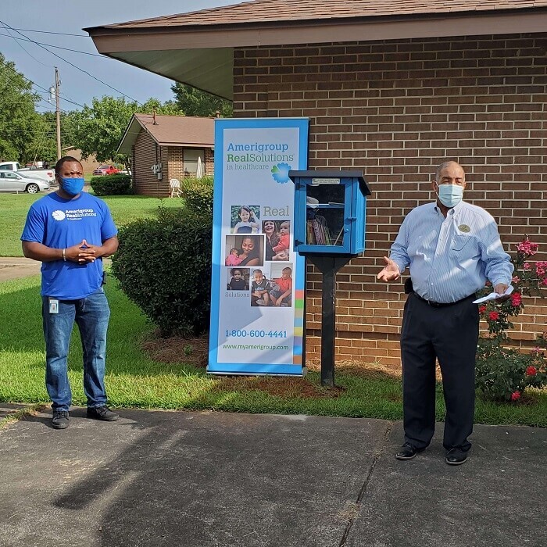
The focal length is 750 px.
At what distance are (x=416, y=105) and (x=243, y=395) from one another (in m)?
3.03

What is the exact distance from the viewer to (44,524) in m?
3.86

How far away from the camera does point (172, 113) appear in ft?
215

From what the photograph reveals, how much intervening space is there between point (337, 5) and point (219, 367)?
134 inches

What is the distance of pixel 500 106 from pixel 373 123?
3.70 feet

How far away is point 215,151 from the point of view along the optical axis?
6969mm

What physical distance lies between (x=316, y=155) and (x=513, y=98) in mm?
1820

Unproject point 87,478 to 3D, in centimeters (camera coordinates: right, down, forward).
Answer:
(-111, 123, 448)

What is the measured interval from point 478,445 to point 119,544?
252 cm

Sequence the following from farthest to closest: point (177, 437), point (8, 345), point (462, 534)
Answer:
point (8, 345) > point (177, 437) > point (462, 534)

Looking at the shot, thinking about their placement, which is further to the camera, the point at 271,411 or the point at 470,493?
the point at 271,411

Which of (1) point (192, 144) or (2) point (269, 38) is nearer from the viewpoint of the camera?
(2) point (269, 38)

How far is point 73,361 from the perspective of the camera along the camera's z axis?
7520 millimetres

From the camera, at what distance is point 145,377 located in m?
6.79

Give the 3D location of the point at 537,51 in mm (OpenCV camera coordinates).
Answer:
(2285, -1926, 6496)

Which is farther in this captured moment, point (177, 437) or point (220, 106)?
point (220, 106)

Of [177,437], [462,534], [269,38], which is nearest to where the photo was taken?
[462,534]

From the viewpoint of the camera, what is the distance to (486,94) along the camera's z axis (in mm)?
6637

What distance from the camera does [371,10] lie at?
6.28 metres

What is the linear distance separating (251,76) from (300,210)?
1.82 metres

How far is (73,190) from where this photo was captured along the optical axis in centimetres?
540

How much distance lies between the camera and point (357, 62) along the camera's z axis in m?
6.88

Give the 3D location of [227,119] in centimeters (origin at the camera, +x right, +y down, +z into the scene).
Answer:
(-42, -141, 687)
